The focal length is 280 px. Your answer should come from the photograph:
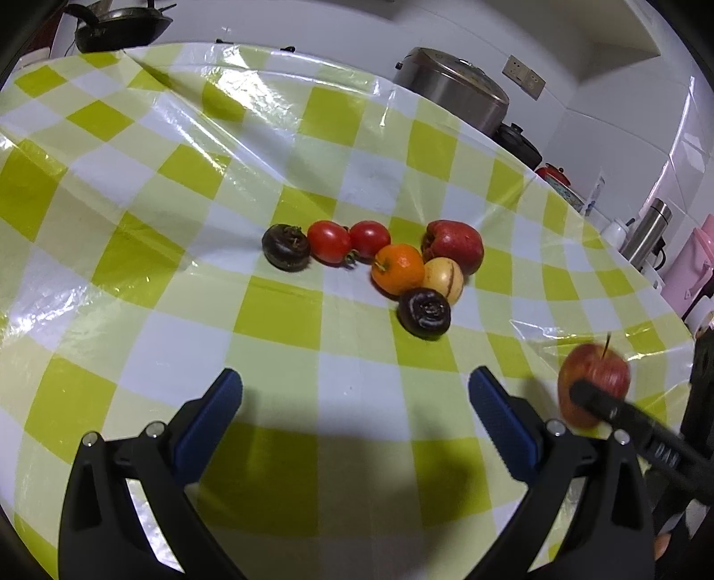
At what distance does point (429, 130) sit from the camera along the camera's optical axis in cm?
24.9

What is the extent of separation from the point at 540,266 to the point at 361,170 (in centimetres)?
26.4

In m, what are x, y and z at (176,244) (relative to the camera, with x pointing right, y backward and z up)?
(-0.129, -0.163, 0.035)

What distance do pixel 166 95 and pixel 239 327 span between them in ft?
0.849

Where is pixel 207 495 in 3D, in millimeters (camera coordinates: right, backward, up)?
(-68, -86, -91)

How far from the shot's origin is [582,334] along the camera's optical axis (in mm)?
251

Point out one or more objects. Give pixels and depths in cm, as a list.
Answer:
- checked worktop (134, 188): 13.1 cm
- red wax apple (454, 244): 24.0 cm
- dark mangosteen (286, 246): 20.5 cm
- pale striped fruit (444, 275): 22.5 cm

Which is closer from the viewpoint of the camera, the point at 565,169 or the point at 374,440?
the point at 374,440

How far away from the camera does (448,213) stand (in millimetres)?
282

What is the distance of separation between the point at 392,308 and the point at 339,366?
0.268 feet

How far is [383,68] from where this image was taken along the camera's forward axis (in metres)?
0.639

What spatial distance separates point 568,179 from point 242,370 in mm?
1009

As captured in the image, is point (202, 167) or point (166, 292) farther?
point (202, 167)

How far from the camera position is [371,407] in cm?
15.6

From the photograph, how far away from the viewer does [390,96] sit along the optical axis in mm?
229

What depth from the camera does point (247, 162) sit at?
0.221 meters

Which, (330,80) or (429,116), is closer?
(330,80)

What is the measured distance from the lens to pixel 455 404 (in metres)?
0.178
